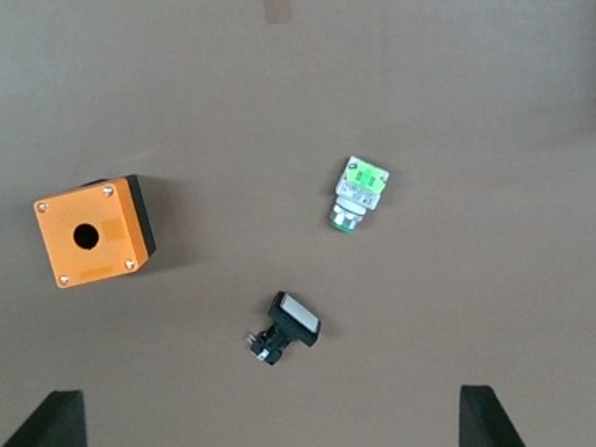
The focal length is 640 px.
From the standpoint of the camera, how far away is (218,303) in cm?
61.0

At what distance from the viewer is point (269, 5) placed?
1.805 feet

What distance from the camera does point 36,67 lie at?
0.568 metres

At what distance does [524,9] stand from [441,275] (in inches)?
10.02

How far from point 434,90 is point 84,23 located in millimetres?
321

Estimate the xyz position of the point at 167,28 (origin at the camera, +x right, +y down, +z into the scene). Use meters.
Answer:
(-0.117, -0.175, 0.557)

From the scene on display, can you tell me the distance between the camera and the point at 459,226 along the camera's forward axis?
58.7 centimetres

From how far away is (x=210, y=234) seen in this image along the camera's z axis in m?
0.595

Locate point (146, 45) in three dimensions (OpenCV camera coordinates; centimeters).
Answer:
(-13.6, -16.1, 56.1)

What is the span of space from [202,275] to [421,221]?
0.210m

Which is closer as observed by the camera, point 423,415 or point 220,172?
point 220,172

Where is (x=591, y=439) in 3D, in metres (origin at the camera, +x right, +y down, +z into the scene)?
(0.286, 0.209, 0.628)

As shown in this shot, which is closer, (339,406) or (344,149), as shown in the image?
(344,149)

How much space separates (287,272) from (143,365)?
16.6 cm

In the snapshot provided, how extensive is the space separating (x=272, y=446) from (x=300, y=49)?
1.247 feet

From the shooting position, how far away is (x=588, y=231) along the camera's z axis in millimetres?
584

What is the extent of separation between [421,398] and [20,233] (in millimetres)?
411

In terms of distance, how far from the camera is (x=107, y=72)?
567 millimetres

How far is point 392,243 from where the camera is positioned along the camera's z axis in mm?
592

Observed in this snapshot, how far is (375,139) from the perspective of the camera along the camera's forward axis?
0.573m

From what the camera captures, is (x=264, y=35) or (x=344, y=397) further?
(x=344, y=397)
